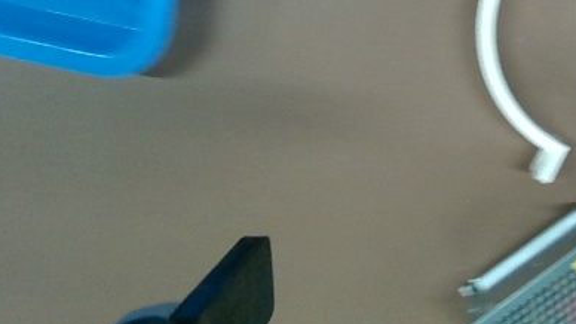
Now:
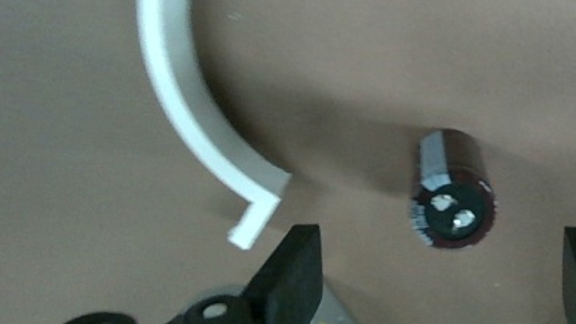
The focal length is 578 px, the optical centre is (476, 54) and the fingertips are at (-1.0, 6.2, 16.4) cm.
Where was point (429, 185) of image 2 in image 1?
out of view
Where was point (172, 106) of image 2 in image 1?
[498, 93]
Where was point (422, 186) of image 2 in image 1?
out of view
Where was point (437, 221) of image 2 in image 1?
out of view
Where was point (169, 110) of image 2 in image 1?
[496, 97]
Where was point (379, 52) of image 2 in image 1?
out of view
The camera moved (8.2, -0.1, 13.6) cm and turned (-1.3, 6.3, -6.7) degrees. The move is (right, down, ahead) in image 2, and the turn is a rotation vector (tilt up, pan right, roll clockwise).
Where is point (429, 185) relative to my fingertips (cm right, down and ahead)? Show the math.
In image 1: out of view, so can't triangulate
Estimated depth ≈ 19.3 cm
Right of the camera = (x - centre x) · depth / focal length = (429 - 476) · 19.3 / 578 = -1.6 cm
Down from the camera = (y - centre y) · depth / focal length = (185 - 54) · 19.3 / 578 = 4.4 cm
Offset = (right, down, depth) - fingertips = (-1.6, 4.4, 19.3) - (-1.0, 6.2, 16.4) = (-0.6, -1.8, 2.9) cm
Between the fingers? no
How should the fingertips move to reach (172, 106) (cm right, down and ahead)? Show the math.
In image 1: (498, 93)
Lens distortion: small
Corrected for the turn = (498, 93) rotated by (1.3, -6.3, 6.7) degrees = (431, 79)
Shift in x = 431 - 172 = 259 px
Pixels from centre = 431 - 476 = -45 px
Depth = (focal length · move right - pixels from centre · move ahead) / shift = (578 · 8.2 - (-45) · 13.6) / 259 = (4739.6 - (-612)) / 259 = 5351.6 / 259 = 20.7 cm
Right of the camera = (x - centre x) · depth / focal length = (172 - 476) · 20.7 / 578 = -10.9 cm
Down from the camera = (y - centre y) · depth / focal length = (106 - 54) · 20.7 / 578 = 1.9 cm
Offset = (right, down, depth) - fingertips = (-10.9, 1.9, 20.7) - (-1.0, 6.2, 16.4) = (-9.9, -4.3, 4.3) cm
Between the fingers? no
